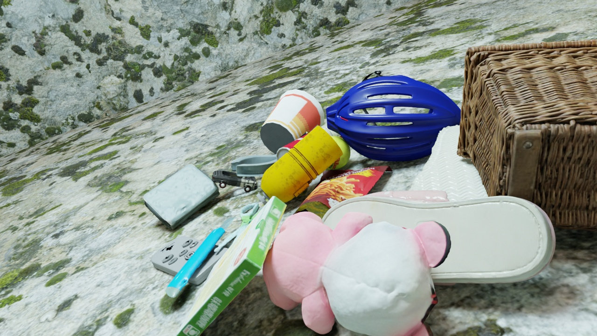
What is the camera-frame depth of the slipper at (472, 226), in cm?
48.9
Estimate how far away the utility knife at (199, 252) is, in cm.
66.5
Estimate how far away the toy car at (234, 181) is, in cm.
88.5
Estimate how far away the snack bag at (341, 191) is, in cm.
70.9
